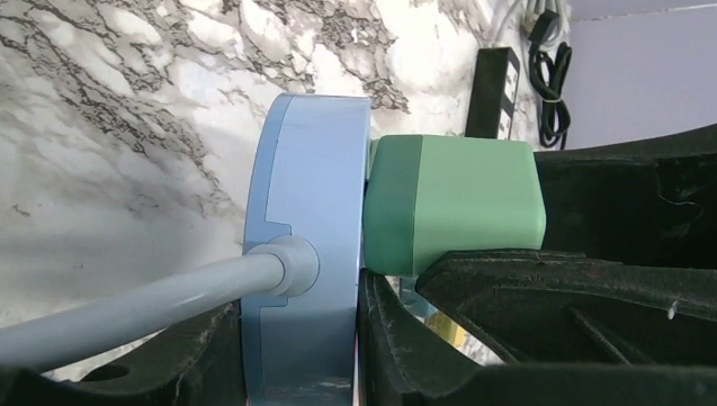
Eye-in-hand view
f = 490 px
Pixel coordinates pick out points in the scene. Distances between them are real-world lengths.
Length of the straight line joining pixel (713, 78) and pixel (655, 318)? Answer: approx. 87.9 cm
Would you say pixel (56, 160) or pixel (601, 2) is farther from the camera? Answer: pixel (601, 2)
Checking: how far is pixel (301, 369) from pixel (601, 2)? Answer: approx. 93.1 cm
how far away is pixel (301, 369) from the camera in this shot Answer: approx. 11.9 cm
